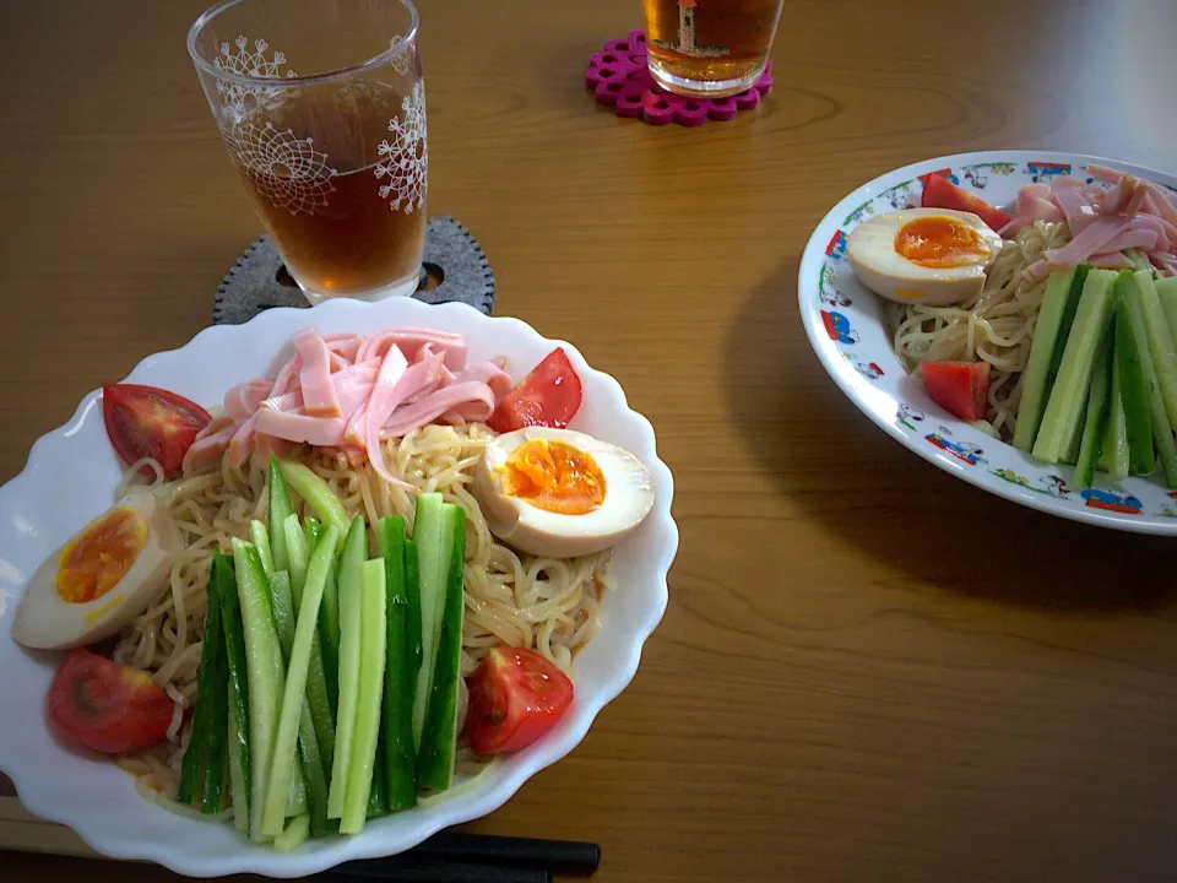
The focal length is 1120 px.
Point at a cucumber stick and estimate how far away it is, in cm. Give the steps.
Pixel: (297, 708)
Opposite edges: (277, 835), (294, 516)
Size in the image = sqrt((294 - 277)^2 + (835 - 516)^2) = 319 px
Real size: about 9.2 cm
Depth = focal length * real size / size in the image = 1120 * 9.2 / 319 = 32.3 cm
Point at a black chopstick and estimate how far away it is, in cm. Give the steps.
Pixel: (515, 851)
Opposite edges: (417, 846), (598, 859)
Size in the image = sqrt((598 - 417)^2 + (859 - 846)^2) = 181 px
Real size: about 5.3 cm
Depth = focal length * real size / size in the image = 1120 * 5.3 / 181 = 32.8 cm
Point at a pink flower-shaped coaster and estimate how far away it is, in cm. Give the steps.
Pixel: (649, 97)
Opposite edges: (587, 72), (754, 107)
Size in the image = sqrt((754 - 587)^2 + (107 - 72)^2) = 171 px
Real size: about 9.4 cm
Depth = focal length * real size / size in the image = 1120 * 9.4 / 171 = 61.6 cm
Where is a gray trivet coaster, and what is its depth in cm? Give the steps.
Pixel: (435, 286)
Opposite edges: (217, 291), (487, 264)
Size in the image = sqrt((487 - 217)^2 + (291 - 264)^2) = 271 px
Real size: about 12.4 cm
Depth = focal length * real size / size in the image = 1120 * 12.4 / 271 = 51.2 cm
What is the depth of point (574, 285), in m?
0.512
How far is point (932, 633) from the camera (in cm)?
37.9
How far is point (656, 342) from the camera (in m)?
0.483
